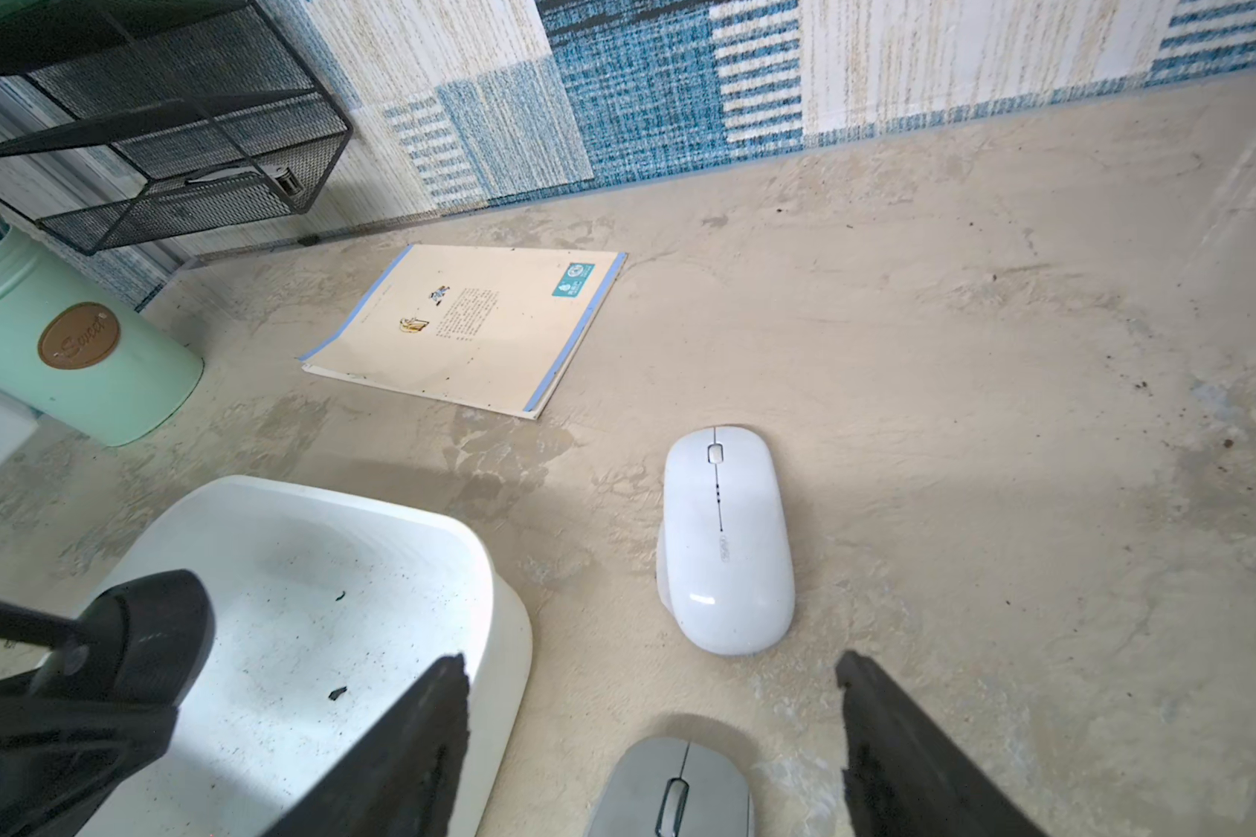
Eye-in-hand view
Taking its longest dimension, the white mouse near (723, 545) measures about 10.9 centimetres.
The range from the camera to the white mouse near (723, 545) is 23.3 centimetres.
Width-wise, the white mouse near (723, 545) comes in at 6.1 centimetres.
